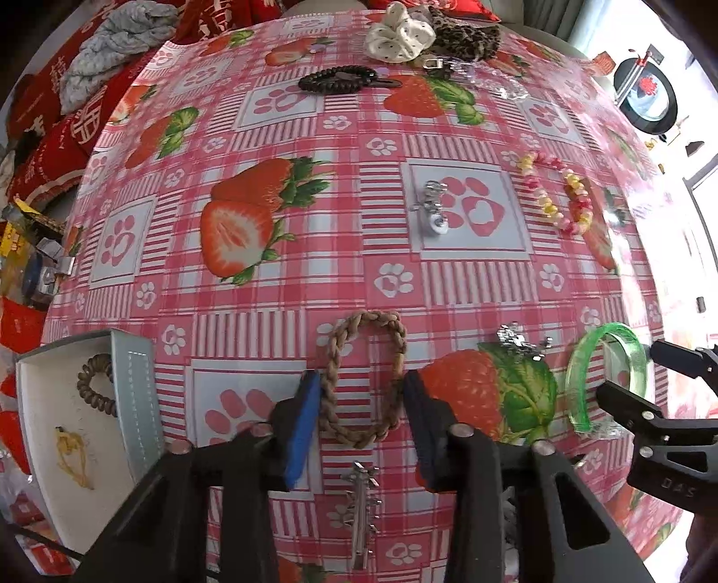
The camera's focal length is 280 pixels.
Operator: Which is the far one, the spot at pixel [216, 513] or the spot at pixel [137, 225]?
Robot: I'd go with the spot at pixel [137, 225].
Operator: Which is the far one, the spot at pixel [527, 377] or the spot at pixel [499, 172]?
Robot: I'd go with the spot at pixel [499, 172].
Operator: Where along the depth axis is the spot at pixel [466, 204], counting from the camera?
Robot: The spot at pixel [466, 204] sits about 5.9 inches away.
Operator: What distance separates the spot at pixel [449, 207] from the camera?
Robot: The camera is 5.9 inches from the spot at pixel [449, 207].
Operator: How much distance lies between the spot at pixel [499, 172] and the spot at pixel [216, 513], point to point?
Robot: Roughly 11.0 inches in a straight line.
Operator: Estimate, in the real 3D scene, the distance from the spot at pixel [449, 207] to the spot at pixel [190, 163].
Robot: Close to 7.7 inches.
Operator: What's the range from the camera to the spot at pixel [190, 163]?
Robot: Estimated at 6.5 inches.
